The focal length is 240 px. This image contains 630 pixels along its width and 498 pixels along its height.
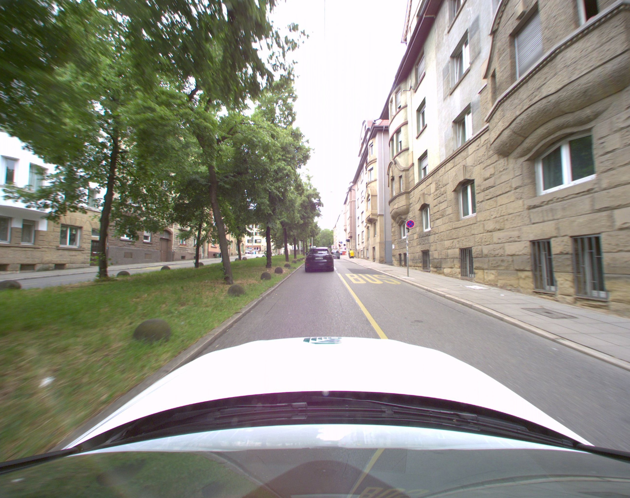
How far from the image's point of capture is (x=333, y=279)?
11.8m

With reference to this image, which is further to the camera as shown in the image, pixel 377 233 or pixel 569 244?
pixel 377 233

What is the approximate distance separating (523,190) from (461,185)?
151 inches

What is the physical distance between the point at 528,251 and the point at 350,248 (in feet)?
150

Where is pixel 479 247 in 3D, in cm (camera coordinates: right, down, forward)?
(643, -2, 944)

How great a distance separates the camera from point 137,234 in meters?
10.7

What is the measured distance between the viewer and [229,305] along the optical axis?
236 inches

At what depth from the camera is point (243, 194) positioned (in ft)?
41.2

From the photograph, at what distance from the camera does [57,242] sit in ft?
54.1

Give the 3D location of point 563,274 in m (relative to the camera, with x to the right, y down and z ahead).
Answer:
(6.44, 0.70, 6.22)

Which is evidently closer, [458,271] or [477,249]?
[477,249]

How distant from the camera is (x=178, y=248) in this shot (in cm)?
3047

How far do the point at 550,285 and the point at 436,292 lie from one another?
9.91 feet

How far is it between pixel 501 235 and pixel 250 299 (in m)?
8.73

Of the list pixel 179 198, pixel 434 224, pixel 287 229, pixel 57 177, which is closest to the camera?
pixel 57 177

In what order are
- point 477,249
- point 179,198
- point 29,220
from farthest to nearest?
point 29,220 > point 179,198 > point 477,249

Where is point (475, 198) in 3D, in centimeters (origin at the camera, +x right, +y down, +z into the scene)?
(645, -200, 973)

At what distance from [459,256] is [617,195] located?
6.06 meters

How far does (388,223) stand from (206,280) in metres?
21.4

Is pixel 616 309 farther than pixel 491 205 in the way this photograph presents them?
No

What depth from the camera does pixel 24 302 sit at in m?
5.12

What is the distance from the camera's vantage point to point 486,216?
9.05 meters

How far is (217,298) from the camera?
636 centimetres
